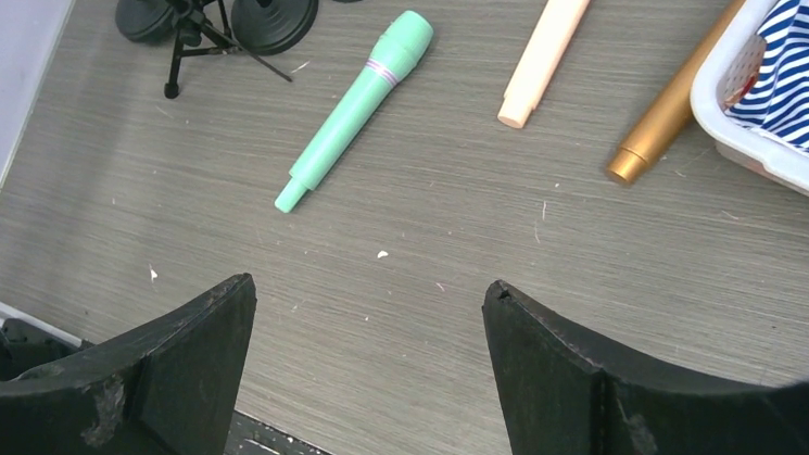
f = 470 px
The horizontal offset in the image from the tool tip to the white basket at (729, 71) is 23 cm right.
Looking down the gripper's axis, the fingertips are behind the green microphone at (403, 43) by 34 cm.
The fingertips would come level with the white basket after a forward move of 19 cm.
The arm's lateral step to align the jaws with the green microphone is 3 cm right.
